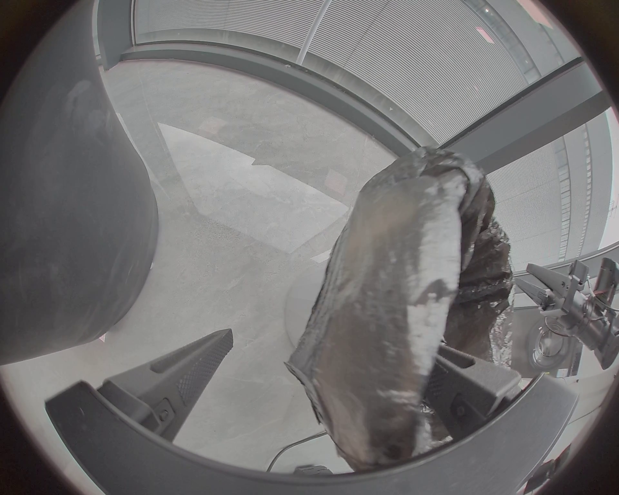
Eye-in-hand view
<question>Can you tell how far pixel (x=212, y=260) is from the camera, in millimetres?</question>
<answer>237 millimetres</answer>
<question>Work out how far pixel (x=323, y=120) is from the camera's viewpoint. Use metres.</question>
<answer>0.395 metres</answer>
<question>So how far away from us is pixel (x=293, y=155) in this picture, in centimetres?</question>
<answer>33.1 centimetres</answer>
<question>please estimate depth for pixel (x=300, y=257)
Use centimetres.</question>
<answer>29.3 centimetres</answer>
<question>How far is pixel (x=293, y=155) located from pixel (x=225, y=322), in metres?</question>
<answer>0.343 metres</answer>
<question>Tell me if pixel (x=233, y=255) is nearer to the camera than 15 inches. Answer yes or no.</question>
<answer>Yes</answer>
